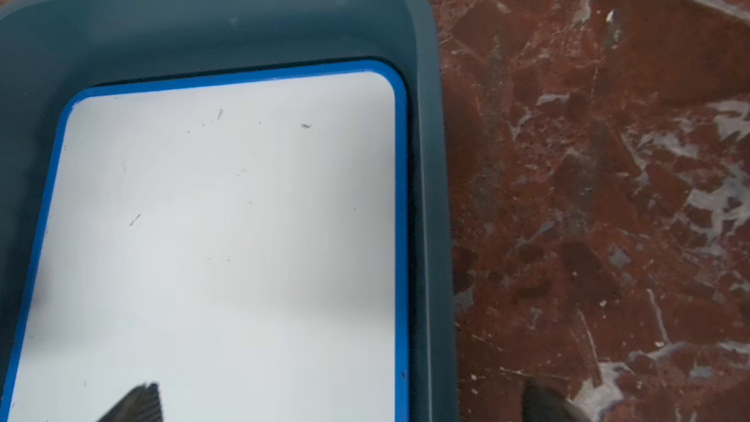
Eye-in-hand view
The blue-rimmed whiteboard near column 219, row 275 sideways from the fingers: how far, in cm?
6.0 left

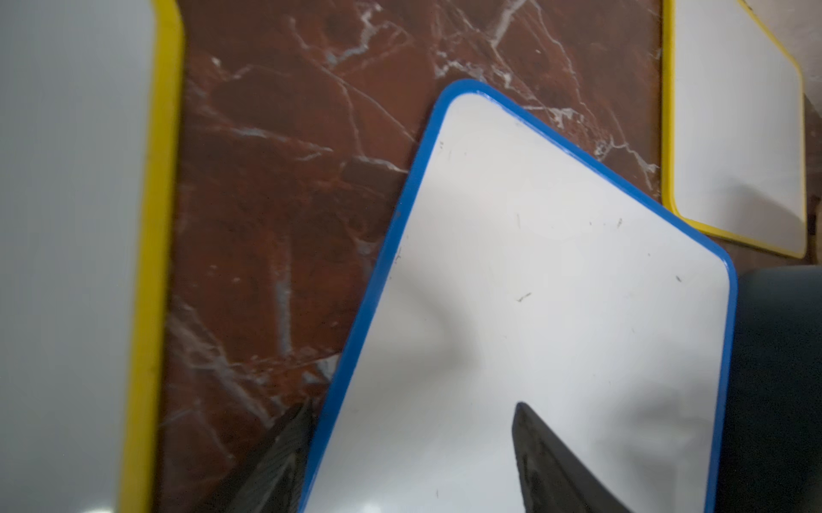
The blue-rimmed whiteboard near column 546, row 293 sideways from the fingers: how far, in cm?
6.5 right

